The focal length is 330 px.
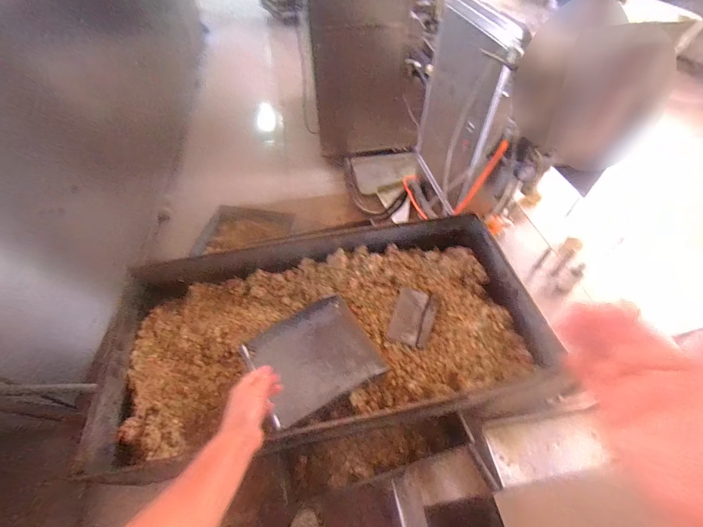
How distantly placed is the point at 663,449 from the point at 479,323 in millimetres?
553

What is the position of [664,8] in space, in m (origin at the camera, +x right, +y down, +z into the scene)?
(0.742, -0.604, 0.771)

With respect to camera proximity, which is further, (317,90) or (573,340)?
(317,90)

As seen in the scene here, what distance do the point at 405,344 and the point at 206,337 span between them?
481 mm

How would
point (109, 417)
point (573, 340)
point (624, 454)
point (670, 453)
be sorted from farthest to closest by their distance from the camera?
point (109, 417)
point (573, 340)
point (624, 454)
point (670, 453)

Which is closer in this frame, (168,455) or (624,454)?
(624,454)

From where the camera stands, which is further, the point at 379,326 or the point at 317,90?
the point at 317,90

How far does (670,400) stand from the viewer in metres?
0.223

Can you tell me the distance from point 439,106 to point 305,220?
4.367 ft

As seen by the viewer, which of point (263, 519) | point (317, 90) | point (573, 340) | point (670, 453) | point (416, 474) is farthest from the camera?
point (317, 90)

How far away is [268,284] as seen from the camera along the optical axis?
0.863m

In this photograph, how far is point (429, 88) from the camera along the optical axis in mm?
1256

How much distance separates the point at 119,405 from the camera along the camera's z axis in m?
0.653

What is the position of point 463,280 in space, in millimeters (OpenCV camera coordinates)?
(289, 43, 838)

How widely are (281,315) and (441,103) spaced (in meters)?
0.932

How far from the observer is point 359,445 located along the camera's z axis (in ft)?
2.574

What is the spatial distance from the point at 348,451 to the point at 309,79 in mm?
2497

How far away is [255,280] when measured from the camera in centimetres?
86.0

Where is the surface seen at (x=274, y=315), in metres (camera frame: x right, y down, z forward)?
(-0.197, 0.134, 0.839)

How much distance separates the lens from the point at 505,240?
3.643ft

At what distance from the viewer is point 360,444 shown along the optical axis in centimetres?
78.4

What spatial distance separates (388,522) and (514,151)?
49.29 inches

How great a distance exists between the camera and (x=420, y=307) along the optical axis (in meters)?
0.823
